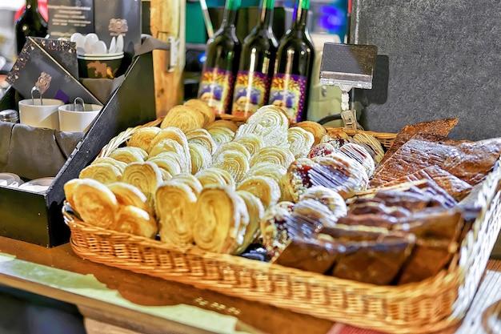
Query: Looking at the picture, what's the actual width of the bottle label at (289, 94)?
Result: 0.07 m
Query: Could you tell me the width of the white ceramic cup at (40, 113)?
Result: 0.07 m
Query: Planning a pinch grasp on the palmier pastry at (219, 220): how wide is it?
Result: 0.08 m
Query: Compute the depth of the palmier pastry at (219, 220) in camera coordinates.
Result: 1.09 m
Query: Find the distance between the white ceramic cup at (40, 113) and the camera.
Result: 1.39 m
